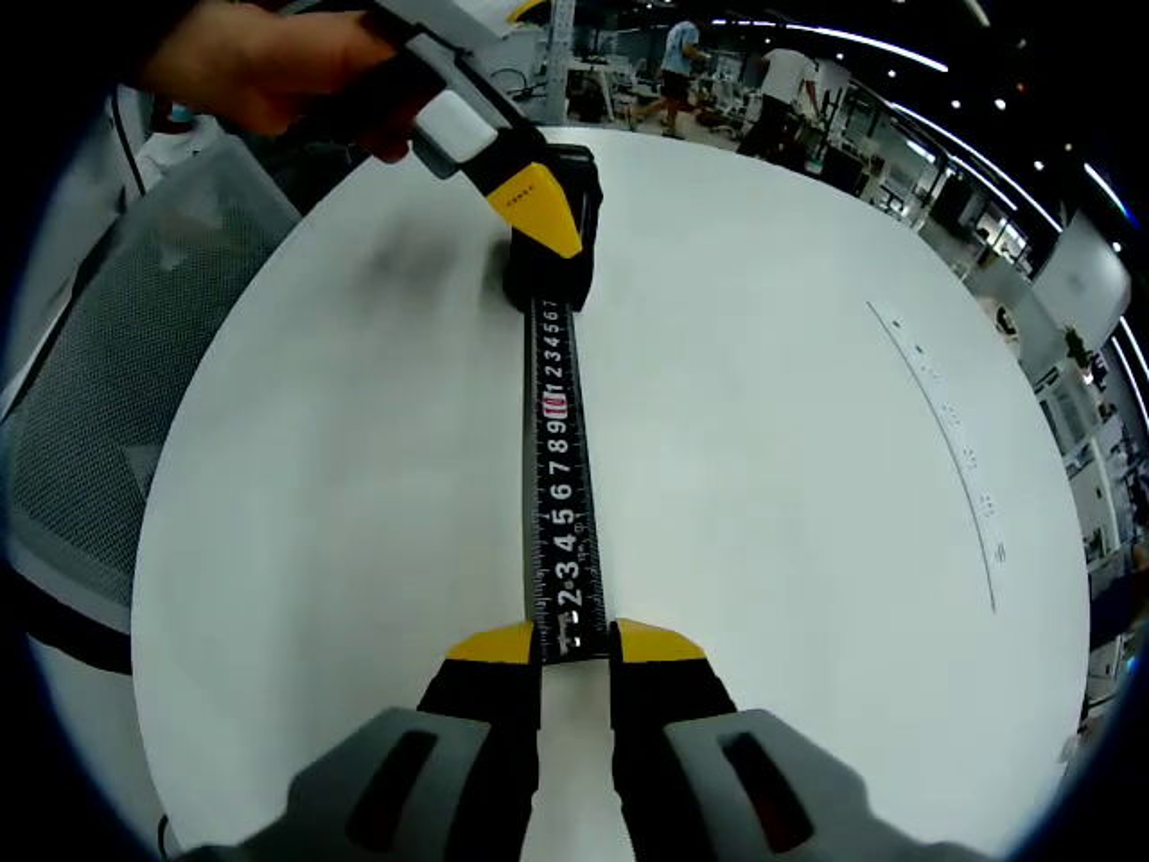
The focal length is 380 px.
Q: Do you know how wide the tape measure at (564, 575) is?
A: 2.4 centimetres.
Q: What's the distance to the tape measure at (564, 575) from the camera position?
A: 11.9 centimetres.
